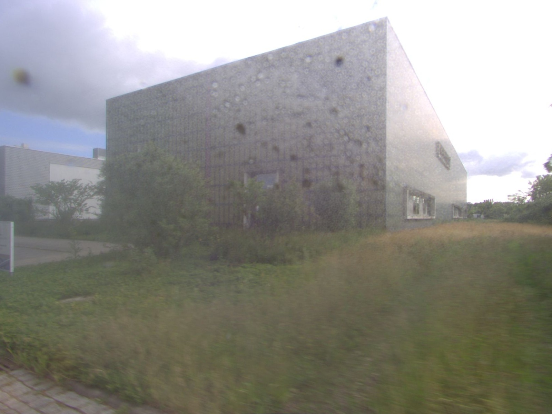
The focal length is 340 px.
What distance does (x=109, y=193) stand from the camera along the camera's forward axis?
387 inches

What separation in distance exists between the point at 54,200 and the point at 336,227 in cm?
1927

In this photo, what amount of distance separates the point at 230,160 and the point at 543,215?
43.3m

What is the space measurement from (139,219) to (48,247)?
682 centimetres

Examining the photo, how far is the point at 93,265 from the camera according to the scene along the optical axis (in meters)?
8.48

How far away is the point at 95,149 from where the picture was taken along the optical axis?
50.1 m

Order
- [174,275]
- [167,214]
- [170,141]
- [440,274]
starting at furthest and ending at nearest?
[170,141] → [167,214] → [440,274] → [174,275]

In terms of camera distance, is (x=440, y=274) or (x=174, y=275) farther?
(x=440, y=274)

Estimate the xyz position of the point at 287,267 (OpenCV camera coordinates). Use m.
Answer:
(0.25, 1.23, 7.16)

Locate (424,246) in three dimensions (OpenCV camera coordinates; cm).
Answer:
(495, 125, 1118)

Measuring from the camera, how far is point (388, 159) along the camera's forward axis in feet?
54.0

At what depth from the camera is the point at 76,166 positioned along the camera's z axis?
4557cm

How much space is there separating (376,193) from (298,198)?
7.86 metres

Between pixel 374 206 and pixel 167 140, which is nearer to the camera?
pixel 374 206

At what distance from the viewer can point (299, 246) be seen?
8.61 metres

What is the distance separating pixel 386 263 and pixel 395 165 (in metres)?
10.8

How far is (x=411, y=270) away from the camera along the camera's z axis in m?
7.20

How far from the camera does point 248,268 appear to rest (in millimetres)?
7629

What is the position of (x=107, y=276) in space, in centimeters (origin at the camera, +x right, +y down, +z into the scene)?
(-349, 138, 700)

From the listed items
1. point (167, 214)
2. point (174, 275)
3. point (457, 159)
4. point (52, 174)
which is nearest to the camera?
point (174, 275)

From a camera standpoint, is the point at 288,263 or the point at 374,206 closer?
the point at 288,263

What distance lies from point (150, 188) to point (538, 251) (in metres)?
10.2

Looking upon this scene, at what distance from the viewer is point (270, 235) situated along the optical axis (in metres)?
9.26
